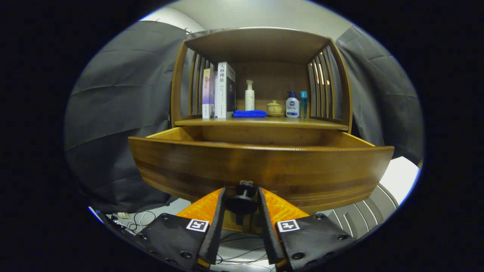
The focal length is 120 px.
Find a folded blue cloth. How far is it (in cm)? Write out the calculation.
Position in the image: (249, 113)
Edges: (233, 113), (267, 113)
Size in pixels = 267 - 233 = 34 px
Actual size ≈ 13.8 cm
Distance from the camera = focal length * actual size / size in pixels = 120 * 13.8 / 34 = 48.7 cm
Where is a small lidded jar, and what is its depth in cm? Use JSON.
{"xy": [275, 108], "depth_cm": 51.4}
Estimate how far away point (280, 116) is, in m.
0.533
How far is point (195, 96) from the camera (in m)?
0.466
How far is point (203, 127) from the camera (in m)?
0.460
